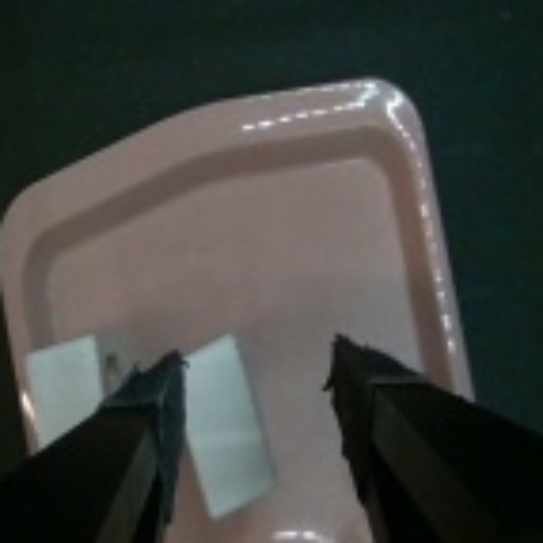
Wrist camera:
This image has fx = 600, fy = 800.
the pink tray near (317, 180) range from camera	22.6 cm
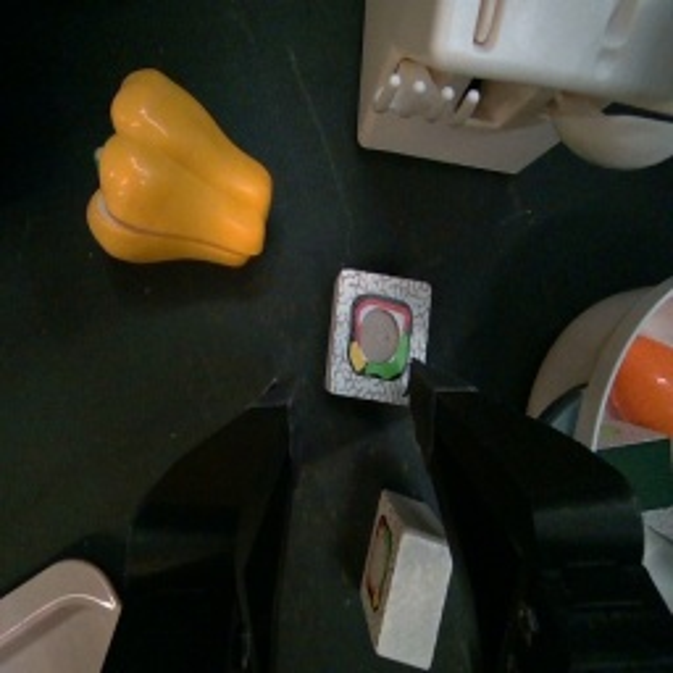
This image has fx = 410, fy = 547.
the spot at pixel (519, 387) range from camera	18.4 cm
